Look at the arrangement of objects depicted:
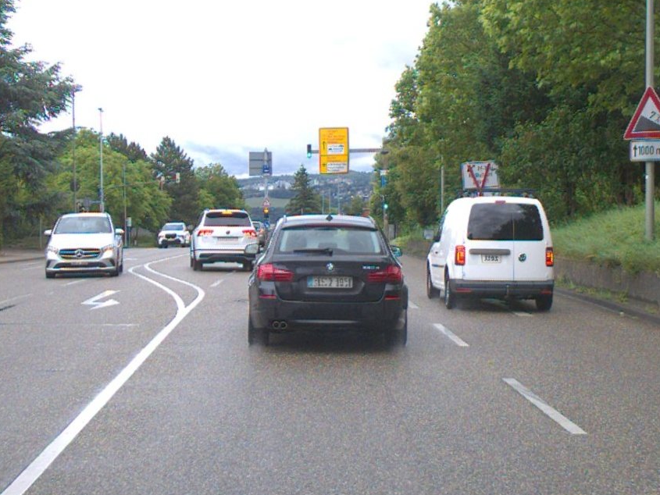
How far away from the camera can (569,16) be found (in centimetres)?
2744

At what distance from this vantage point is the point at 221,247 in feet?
112

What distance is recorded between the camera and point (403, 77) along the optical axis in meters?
55.9

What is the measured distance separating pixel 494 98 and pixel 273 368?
2414cm

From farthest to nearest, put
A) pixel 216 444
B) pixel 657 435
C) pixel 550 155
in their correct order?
pixel 550 155
pixel 657 435
pixel 216 444

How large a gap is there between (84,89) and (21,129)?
5.83 m

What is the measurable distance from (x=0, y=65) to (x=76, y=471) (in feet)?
195

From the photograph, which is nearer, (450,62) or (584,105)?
(584,105)

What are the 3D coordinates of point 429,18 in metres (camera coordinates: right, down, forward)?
(3.89, -8.48, 48.82)

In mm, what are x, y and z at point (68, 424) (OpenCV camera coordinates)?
(-1897, 1219, 9156)

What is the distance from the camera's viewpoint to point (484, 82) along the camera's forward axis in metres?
36.9

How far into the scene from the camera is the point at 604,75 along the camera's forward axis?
108 feet

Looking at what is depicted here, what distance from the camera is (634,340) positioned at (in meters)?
15.9

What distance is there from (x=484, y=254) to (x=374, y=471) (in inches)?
490

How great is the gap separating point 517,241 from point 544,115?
51.5 feet

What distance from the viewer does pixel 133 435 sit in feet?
28.9

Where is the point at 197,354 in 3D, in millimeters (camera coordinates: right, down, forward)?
(-1442, 1115, 13749)

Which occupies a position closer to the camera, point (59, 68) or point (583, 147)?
point (583, 147)

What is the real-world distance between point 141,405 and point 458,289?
1046 centimetres

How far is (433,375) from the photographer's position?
1209cm

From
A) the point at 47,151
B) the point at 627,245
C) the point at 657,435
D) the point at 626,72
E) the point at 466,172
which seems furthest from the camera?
the point at 47,151

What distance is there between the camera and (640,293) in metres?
21.6

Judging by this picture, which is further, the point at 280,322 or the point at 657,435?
the point at 280,322
